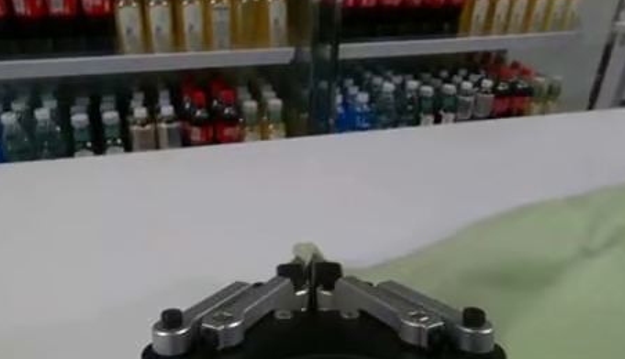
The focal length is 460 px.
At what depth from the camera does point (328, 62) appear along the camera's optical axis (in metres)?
1.142

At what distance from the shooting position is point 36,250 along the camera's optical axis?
32.3 cm

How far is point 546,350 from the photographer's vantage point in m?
0.288

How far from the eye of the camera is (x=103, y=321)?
0.276 meters

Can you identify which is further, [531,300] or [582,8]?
[582,8]

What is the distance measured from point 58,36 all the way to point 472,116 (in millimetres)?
1235

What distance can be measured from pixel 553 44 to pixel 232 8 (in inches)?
40.88

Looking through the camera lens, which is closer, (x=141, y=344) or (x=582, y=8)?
(x=141, y=344)

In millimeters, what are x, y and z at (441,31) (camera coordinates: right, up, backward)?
(384, 444, -1357)

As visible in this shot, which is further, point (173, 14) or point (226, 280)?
point (173, 14)

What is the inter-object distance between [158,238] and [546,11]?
149.6cm

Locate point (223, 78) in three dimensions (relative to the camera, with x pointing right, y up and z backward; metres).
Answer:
(-0.269, 0.305, -1.336)

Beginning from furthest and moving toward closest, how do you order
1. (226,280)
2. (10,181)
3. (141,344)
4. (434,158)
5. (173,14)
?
(173,14)
(434,158)
(10,181)
(226,280)
(141,344)

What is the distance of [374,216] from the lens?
0.399 m

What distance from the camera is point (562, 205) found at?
1.433ft

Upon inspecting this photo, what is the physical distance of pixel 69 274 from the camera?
307 millimetres

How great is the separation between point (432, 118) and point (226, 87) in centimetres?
65.8

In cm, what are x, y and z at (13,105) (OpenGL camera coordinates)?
(-73.8, 18.1, -105.8)

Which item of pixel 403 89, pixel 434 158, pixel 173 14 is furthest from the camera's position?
pixel 403 89

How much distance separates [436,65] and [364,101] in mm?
454

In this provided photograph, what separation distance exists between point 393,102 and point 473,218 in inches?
40.29

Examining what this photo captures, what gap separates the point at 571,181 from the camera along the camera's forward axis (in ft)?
1.573

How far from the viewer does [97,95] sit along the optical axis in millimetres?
1226
